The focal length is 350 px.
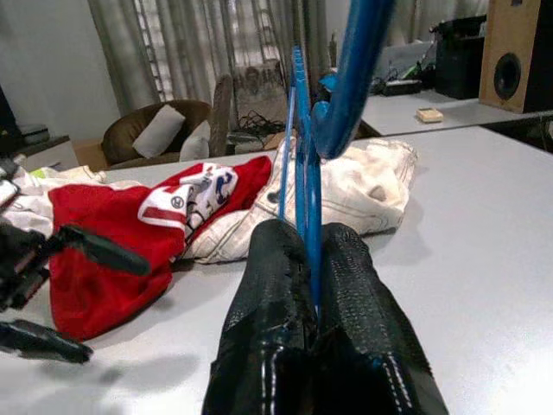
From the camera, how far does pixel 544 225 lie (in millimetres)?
400

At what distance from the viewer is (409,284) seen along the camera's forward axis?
0.338 m

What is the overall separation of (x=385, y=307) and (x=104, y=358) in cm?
31.8

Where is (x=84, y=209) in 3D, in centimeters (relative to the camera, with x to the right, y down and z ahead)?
(-22.2, 0.7, 40.8)

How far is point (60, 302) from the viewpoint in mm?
346

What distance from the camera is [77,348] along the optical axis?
9.50 inches

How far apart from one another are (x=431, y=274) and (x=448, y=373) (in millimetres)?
119

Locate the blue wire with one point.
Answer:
(301, 147)

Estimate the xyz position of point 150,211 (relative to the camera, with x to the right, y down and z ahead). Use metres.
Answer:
(-0.135, 0.008, 0.383)

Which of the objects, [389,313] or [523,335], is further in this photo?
[523,335]

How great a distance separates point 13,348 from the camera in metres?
0.227

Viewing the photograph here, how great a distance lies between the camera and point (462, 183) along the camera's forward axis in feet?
1.745

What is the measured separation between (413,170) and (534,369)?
397 mm

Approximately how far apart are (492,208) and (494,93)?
0.686 metres

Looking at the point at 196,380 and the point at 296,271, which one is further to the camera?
the point at 196,380

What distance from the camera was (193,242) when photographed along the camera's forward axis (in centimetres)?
42.6

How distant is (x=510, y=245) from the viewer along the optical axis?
1.217 feet

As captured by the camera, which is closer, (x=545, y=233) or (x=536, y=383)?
(x=536, y=383)
